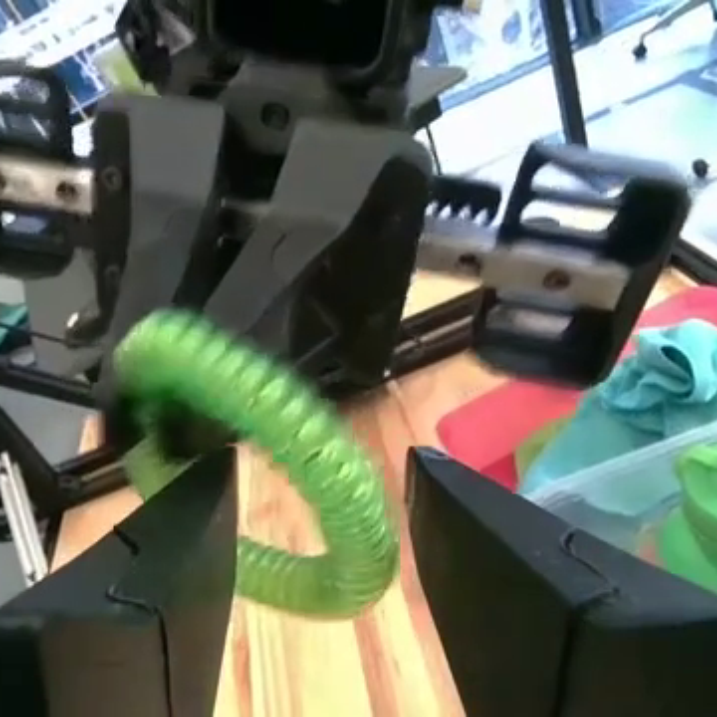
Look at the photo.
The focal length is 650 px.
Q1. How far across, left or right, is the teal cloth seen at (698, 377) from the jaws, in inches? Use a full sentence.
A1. I need to move sideways to line up with the teal cloth seen at (698, 377), and the move is 9.9 in to the right.

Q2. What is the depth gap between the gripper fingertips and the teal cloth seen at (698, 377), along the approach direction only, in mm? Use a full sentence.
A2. Ignoring sideways offset, the teal cloth seen at (698, 377) is ahead of the fingertips along the approach axis by 270 mm.

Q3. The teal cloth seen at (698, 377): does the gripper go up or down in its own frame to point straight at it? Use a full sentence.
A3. In gripper coordinates, pointing straight at the teal cloth seen at (698, 377) requires the gripper to move down.

